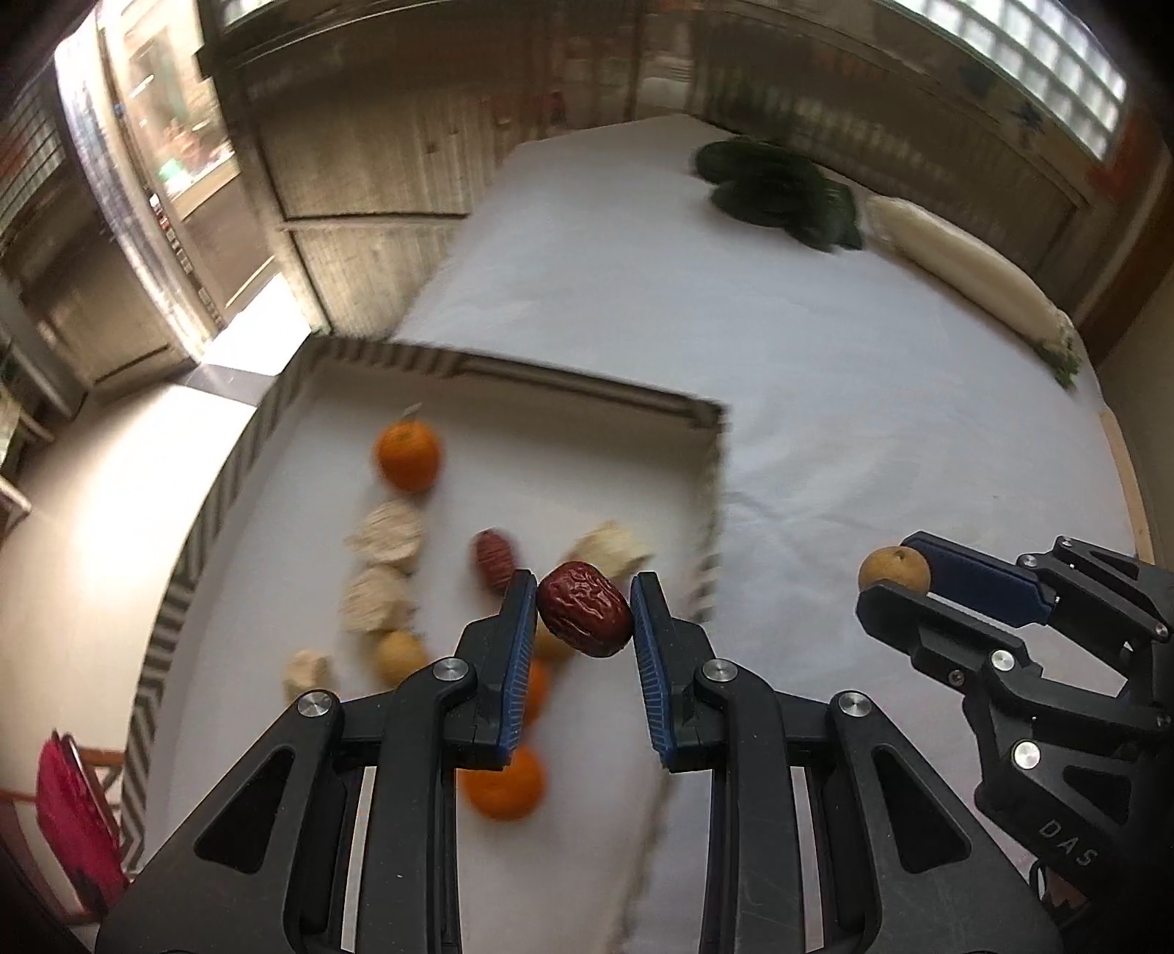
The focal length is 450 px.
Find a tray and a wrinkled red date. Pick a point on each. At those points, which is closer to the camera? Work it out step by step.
Tray: pixel (548, 452), depth ≈ 21.3 cm
Wrinkled red date: pixel (585, 610), depth ≈ 11.1 cm
Compare the depths: 11.1 < 21.3
Closer to the camera: wrinkled red date
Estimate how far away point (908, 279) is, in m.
0.325
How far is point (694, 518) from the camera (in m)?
0.201
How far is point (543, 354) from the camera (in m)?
0.248
